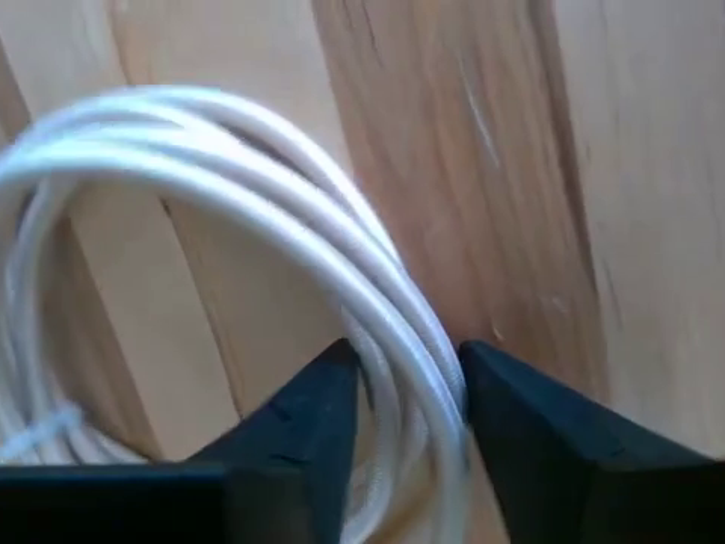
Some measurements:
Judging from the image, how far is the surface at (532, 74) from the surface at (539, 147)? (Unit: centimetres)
1.2 cm
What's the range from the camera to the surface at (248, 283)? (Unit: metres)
0.105 m
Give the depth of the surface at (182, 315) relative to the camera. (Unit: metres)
0.112 m
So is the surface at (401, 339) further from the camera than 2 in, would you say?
yes
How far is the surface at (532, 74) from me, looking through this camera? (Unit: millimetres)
80 mm
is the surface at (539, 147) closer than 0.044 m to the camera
no
